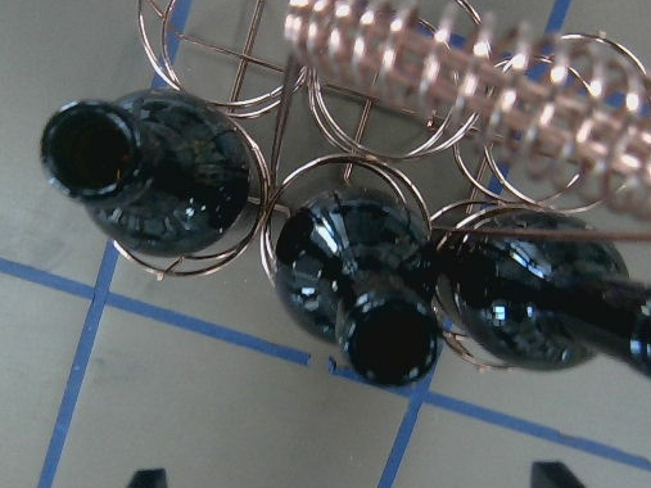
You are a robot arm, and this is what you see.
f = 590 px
Prompt: Is the distance from the camera to the surface at 622,315 greater than the distance to the surface at 317,402? Reply YES or NO.
Response: NO.

Prompt: I need to know: is the surface at 177,7 nearer the camera than the surface at 145,126 is? Reply YES or NO.
Response: NO.

Prompt: Compute the depth of the surface at 18,340 in camera coordinates. Measure in cm.
Response: I'd estimate 41.4 centimetres.

